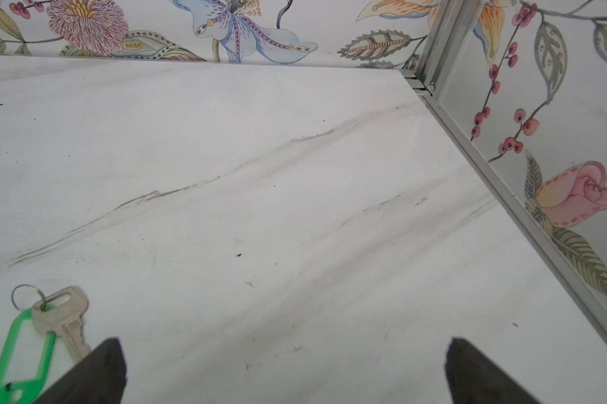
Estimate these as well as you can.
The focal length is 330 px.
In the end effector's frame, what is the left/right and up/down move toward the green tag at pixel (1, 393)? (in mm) left 132 / down 70
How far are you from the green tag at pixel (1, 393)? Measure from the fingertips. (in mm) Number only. 154
